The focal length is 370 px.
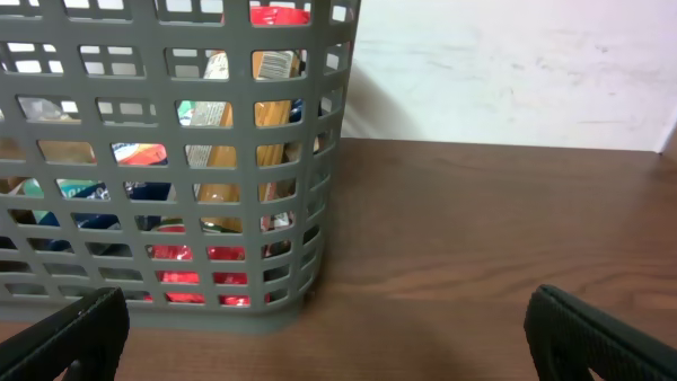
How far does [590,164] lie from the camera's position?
58.6cm

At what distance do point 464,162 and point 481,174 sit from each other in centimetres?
3.9

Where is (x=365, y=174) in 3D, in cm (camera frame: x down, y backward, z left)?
(-2.3, -51.9, -3.7)

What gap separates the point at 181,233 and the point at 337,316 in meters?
0.15

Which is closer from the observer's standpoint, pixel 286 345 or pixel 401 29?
pixel 286 345

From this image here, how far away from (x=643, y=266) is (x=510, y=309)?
0.18 meters

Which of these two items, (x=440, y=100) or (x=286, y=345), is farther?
(x=440, y=100)

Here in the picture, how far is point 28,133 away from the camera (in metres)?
0.17

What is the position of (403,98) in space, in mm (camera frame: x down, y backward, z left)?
(-148, -591, -104)

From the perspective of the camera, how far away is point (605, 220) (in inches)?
17.67

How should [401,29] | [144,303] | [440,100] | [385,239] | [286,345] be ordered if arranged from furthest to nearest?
1. [440,100]
2. [401,29]
3. [385,239]
4. [286,345]
5. [144,303]

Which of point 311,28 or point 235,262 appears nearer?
point 311,28

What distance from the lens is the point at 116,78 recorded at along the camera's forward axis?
155mm

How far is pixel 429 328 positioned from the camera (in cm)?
29.9

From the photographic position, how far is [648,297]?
0.34 meters

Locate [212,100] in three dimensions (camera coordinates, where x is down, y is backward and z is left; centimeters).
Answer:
(-4.0, -16.2, 5.7)

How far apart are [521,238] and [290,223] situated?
0.30m

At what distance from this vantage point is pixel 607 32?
1.754 ft

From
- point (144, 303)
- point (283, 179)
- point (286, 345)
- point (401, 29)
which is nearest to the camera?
point (283, 179)

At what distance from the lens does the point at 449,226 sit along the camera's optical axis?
0.42 meters

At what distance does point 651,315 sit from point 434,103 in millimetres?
386

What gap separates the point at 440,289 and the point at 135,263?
25.1cm

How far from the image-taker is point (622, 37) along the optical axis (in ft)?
1.77
